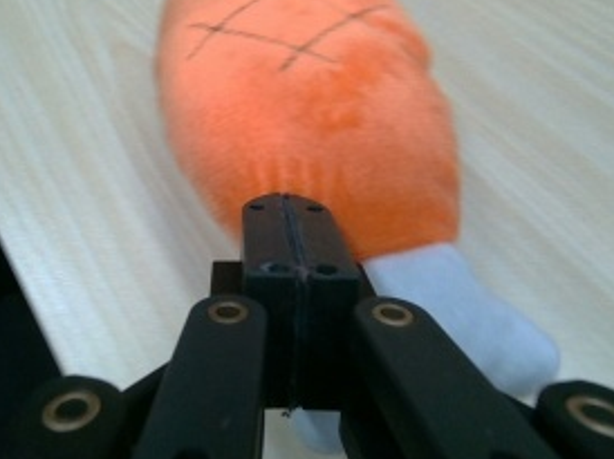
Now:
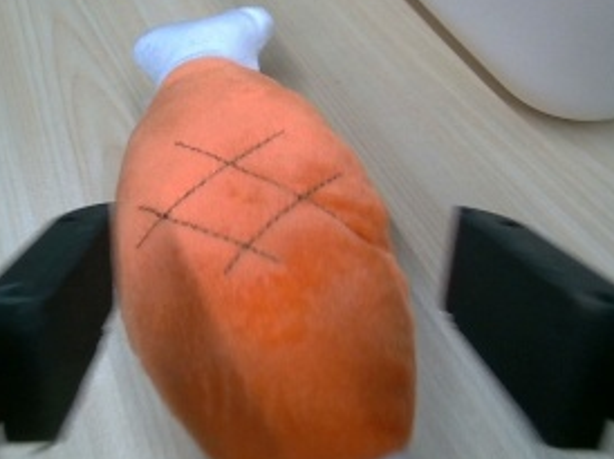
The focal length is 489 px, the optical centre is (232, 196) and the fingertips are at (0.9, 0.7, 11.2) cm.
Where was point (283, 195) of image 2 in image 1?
[335, 13]
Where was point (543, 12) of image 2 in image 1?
out of view
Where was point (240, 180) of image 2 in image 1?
out of view
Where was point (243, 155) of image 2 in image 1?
out of view
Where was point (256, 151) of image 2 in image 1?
out of view
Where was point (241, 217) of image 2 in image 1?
[295, 27]
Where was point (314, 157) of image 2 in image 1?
out of view
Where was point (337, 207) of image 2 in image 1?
[387, 28]
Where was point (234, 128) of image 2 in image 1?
out of view
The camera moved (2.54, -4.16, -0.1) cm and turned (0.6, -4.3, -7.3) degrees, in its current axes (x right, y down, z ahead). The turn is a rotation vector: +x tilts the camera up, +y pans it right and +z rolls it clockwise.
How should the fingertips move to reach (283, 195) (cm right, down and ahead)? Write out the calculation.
Same point in image 1: (335, 13)
Lens distortion: small
Corrected for the turn = (335, 13) rotated by (-0.6, 4.3, 7.3) degrees = (396, 32)
Disparity in y = 32 − 195 = -163 px
Pixels from centre = 32 − 196 = -164 px
Depth = (focal length × move down − pixels from centre × move ahead) ÷ disparity = (489 × (-4.16) − (-164) × (-0.1)) ÷ (-163) = (-2034.24 − 16.4) ÷ (-163) = -2050.64 ÷ (-163) = 12.6 cm
Right of the camera = (x − centre x) × depth ÷ focal length = (283 − 232) × 12.6 ÷ 489 = 1.3 cm
Down from the camera = (y − centre y) × depth ÷ focal length = (195 − 196) × 12.6 ÷ 489 = 0.0 cm
Offset = (right, down, depth) − fingertips = (1.3, 0.0, 12.6) − (0.9, 0.7, 11.2) = (0.4, -0.7, 1.4) cm
Between the fingers? no
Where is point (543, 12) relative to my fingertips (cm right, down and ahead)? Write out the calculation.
Same point in image 1: out of view, so can't triangulate
Depth ≈ 15.4 cm
Right of the camera = (x − centre x) × depth ÷ focal length = (543 − 232) × 15.4 ÷ 489 = 9.8 cm
Down from the camera = (y − centre y) × depth ÷ focal length = (12 − 196) × 15.4 ÷ 489 = -5.8 cm
Offset = (right, down, depth) − fingertips = (9.8, -5.8, 15.4) − (0.9, 0.7, 11.2) = (8.9, -6.5, 4.2) cm
Between the fingers? no
